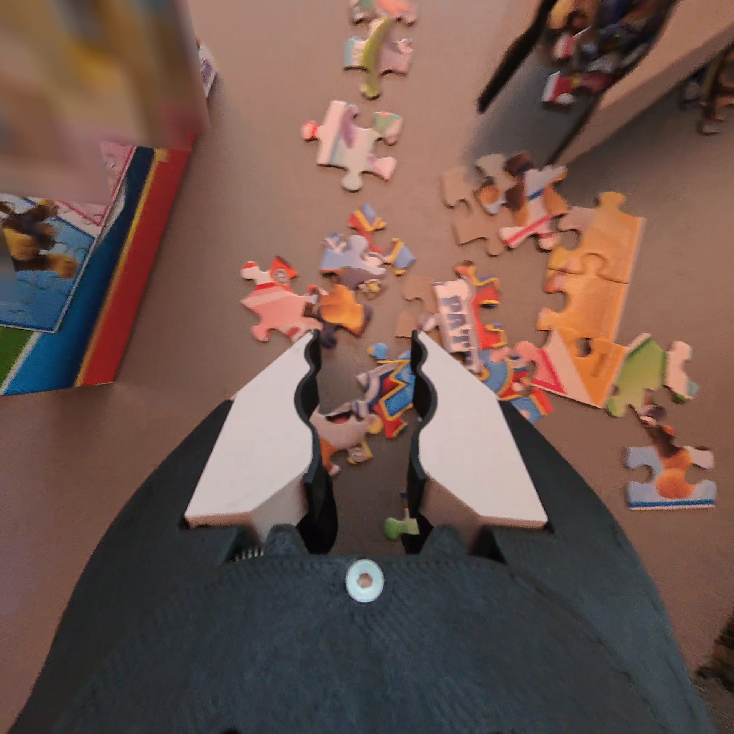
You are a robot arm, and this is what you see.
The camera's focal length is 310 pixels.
Q1. I need to know which is nearer the camera, the spot at pixel <328, 444> or the spot at pixel <569, 603>. Tell me briefly.
A1. It looks like the spot at pixel <569, 603> is nearer.

Q2. I need to know which is nearer the camera, the spot at pixel <174, 729> or the spot at pixel <510, 10>. Tell me briefly.
A2. It looks like the spot at pixel <174, 729> is nearer.

Q3. Is the spot at pixel <728, 279> less than 30 cm away from where the picture was taken?
A3. Yep

Q4. Looking at this photo, what's the depth of the spot at pixel <90, 348>, in cm? Tell me briefly.
A4. It's roughly 15.1 cm from the lens.

Q5. the depth at the spot at pixel <668, 569>, in cm? Tell me briefly.
A5. It's about 16.4 cm away.

Q6. How far are the spot at pixel <90, 348> and the spot at pixel <328, 444> from each other, in cm? Tell me briefly.
A6. roughly 12.7 cm

Q7. Tell me how far it is between the spot at pixel <174, 729> and the spot at pixel <510, 10>. Use cm. Tell me briefly.
A7. ~20.7 cm

